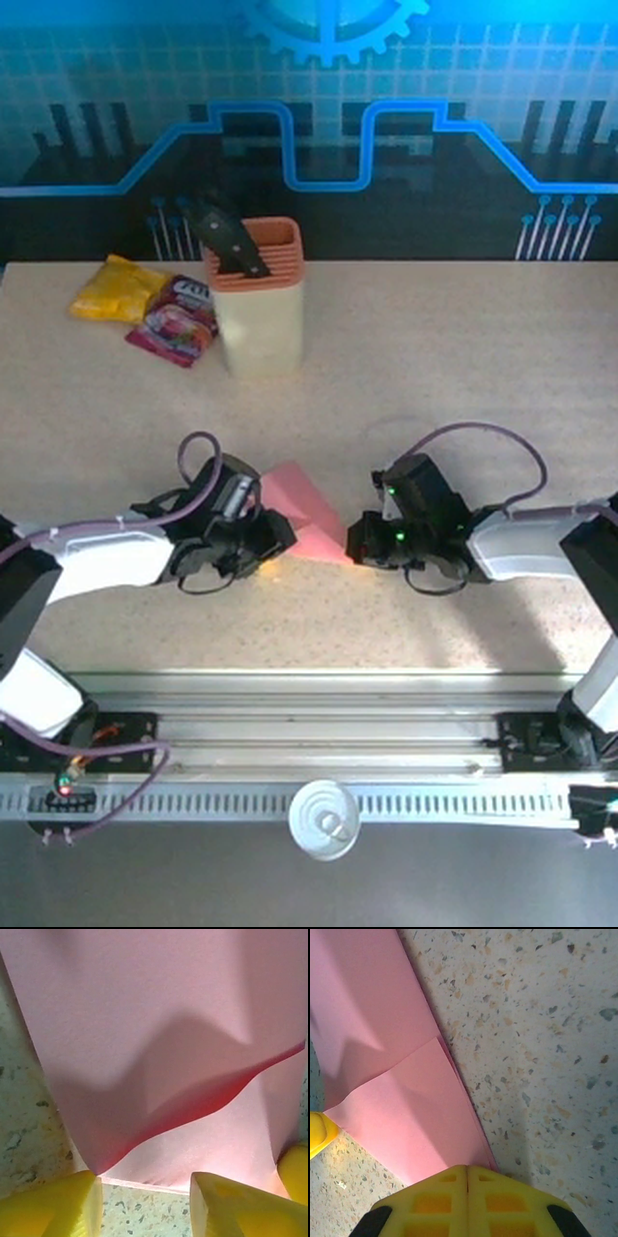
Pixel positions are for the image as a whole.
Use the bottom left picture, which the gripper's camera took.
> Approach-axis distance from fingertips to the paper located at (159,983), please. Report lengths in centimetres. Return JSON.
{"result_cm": 2.2}
